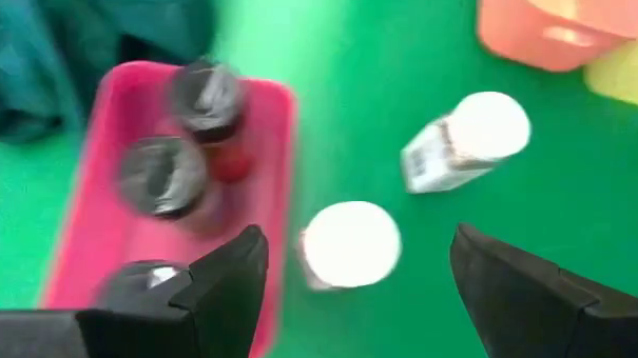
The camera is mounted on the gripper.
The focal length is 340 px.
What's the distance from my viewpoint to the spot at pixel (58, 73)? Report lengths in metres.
0.224 m.
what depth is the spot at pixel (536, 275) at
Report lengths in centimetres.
6.9 cm.
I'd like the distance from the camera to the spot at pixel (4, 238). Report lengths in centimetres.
25.4 cm.
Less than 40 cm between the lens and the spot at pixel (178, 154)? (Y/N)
Y.
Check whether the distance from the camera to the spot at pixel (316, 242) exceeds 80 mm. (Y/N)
Y.
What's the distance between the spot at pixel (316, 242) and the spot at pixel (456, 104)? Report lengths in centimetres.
24.5 cm.
